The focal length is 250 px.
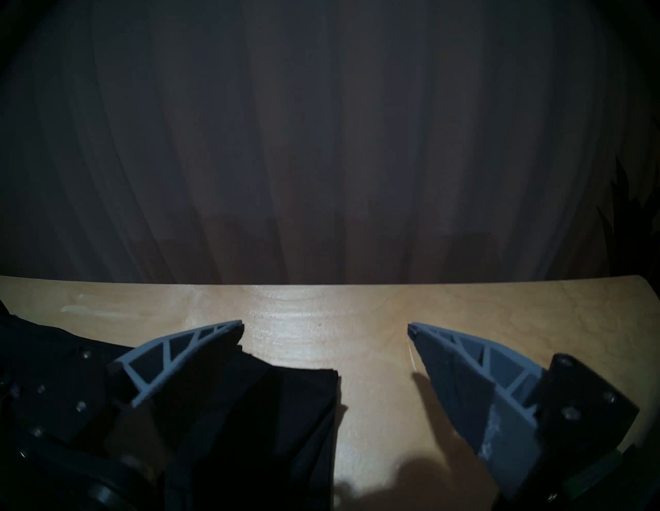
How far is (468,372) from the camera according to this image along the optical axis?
0.227 feet

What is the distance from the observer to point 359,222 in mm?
813

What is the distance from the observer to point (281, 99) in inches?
24.26

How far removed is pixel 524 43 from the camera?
44.8 cm

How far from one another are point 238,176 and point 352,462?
2.523 feet

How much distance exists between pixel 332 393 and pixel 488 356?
112 millimetres

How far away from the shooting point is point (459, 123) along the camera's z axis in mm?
597

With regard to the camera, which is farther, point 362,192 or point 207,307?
point 362,192

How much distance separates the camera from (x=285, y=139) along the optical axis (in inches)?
26.69

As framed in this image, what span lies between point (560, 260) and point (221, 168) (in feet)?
4.055

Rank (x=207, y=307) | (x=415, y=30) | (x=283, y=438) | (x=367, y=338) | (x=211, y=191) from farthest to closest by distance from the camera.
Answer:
(x=211, y=191), (x=415, y=30), (x=207, y=307), (x=367, y=338), (x=283, y=438)

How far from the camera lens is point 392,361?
18.1 cm

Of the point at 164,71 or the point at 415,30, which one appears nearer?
the point at 415,30

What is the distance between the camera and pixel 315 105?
0.620 meters

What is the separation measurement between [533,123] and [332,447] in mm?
834

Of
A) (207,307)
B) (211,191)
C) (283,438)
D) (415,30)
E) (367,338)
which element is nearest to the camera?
(283,438)

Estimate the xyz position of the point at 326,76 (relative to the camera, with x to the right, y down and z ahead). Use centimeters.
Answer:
(0.1, -43.6, 57.4)

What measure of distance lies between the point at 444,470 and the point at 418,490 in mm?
19

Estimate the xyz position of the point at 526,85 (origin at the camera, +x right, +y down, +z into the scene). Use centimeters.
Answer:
(50.5, -42.4, 51.2)

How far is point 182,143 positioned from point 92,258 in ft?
2.447

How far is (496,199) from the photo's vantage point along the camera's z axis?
709mm

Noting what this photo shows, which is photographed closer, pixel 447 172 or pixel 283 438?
pixel 283 438

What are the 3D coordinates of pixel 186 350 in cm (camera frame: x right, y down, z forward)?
(-4.5, 3.1, 7.6)
